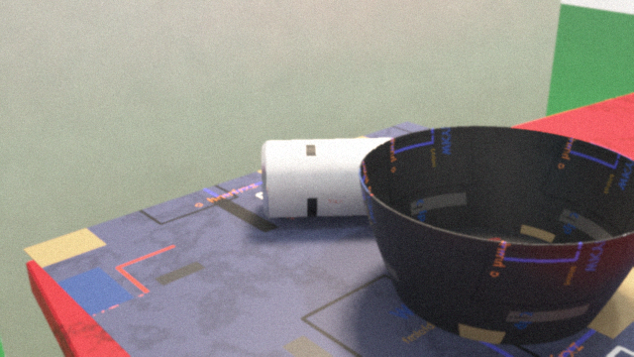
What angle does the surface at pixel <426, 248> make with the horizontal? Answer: 76°
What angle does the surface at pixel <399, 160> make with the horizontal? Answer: 77°
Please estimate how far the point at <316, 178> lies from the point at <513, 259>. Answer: 21.4 cm
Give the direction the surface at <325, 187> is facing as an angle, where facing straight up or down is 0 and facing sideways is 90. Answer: 81°
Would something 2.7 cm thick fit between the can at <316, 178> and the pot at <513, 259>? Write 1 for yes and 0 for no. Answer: 0
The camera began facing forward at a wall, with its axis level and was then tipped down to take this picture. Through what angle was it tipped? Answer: 23°
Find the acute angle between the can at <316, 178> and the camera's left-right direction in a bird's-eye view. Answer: 2°
